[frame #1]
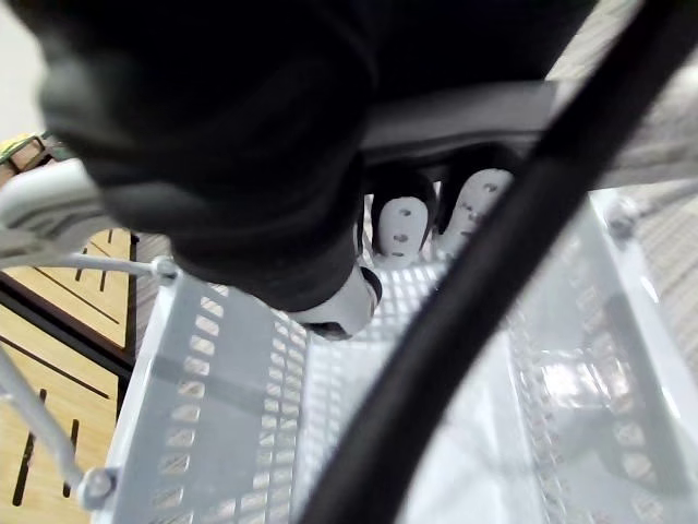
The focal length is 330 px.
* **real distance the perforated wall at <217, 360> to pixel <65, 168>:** 18.8 cm.
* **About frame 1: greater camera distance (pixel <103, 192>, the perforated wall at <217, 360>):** The perforated wall at <217, 360>.
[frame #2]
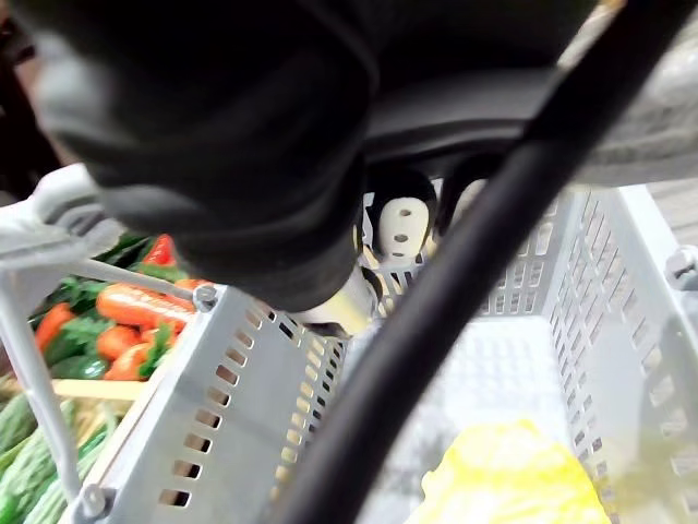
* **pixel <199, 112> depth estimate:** 4.6 cm.
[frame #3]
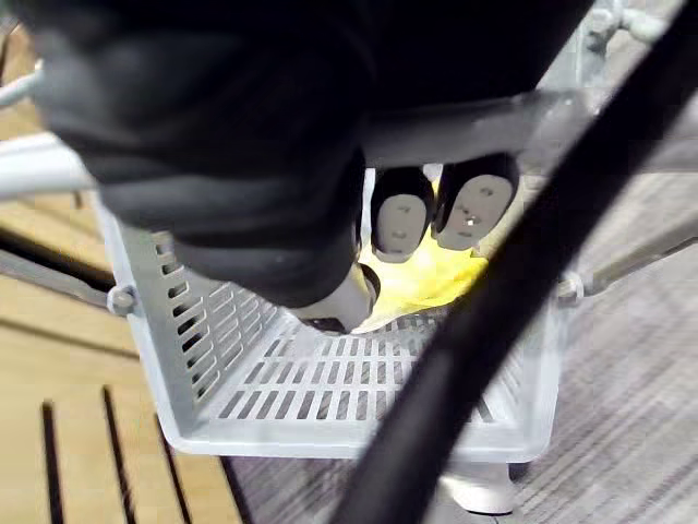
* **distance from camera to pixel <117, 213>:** 6.1 cm.
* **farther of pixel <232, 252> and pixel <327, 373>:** Pixel <327, 373>.
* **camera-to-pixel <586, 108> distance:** 7.3 cm.
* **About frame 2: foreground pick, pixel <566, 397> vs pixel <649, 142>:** Pixel <649, 142>.
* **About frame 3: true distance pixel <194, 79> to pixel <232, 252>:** 3.3 cm.
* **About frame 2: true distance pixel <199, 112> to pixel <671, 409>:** 21.0 cm.
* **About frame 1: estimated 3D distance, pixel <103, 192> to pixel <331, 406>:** 31.5 cm.
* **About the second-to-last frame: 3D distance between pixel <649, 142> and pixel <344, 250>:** 6.9 cm.
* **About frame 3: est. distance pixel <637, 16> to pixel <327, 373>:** 31.2 cm.
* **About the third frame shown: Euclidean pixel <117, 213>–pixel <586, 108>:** 10.0 cm.
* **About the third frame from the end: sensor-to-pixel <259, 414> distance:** 26.9 cm.
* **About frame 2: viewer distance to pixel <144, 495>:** 16.0 cm.
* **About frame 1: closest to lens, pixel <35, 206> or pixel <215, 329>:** Pixel <35, 206>.
